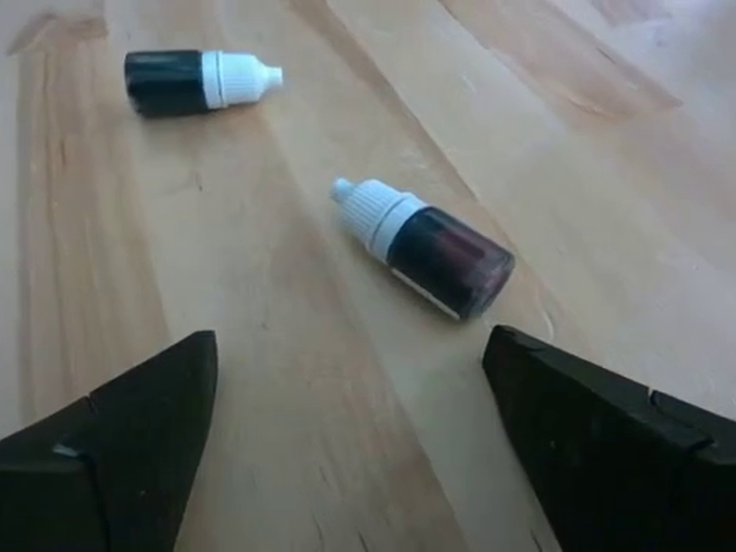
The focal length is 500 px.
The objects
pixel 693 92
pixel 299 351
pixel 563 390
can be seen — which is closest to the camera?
pixel 563 390

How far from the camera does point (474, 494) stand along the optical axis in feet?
0.267

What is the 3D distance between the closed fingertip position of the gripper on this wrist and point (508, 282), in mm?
33

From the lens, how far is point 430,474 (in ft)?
0.271

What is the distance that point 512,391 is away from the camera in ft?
0.273

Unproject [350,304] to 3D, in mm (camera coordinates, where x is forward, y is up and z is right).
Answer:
(98, -6, -4)

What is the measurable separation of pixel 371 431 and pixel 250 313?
0.032m

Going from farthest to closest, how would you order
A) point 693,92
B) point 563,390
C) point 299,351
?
point 693,92
point 299,351
point 563,390

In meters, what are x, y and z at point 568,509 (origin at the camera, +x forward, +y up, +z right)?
(0.072, -0.032, 0.028)

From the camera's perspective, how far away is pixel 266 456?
0.268 feet

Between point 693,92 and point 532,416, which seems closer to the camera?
point 532,416

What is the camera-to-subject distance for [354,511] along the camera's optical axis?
0.258ft

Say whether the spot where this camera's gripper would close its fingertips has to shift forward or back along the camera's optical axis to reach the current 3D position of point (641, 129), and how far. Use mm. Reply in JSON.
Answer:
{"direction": "forward", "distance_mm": 20}

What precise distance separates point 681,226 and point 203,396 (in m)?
0.104

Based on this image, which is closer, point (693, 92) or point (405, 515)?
point (405, 515)

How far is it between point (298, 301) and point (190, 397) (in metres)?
0.032

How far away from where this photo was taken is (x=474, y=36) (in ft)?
0.491

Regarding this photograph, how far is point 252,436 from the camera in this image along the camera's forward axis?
3.28 inches

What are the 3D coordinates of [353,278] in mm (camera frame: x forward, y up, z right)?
(102, 0, -3)

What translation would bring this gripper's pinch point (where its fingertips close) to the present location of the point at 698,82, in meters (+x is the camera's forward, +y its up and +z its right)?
(0.033, 0.070, 0.090)

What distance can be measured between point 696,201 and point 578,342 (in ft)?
0.164

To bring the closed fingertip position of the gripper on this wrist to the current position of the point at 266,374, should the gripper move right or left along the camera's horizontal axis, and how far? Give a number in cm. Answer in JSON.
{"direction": "left", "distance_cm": 1.8}

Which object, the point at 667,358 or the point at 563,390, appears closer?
the point at 563,390

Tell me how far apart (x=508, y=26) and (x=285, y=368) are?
12.6 cm

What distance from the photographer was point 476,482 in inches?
3.24

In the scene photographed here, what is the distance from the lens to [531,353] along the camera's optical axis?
0.259 ft
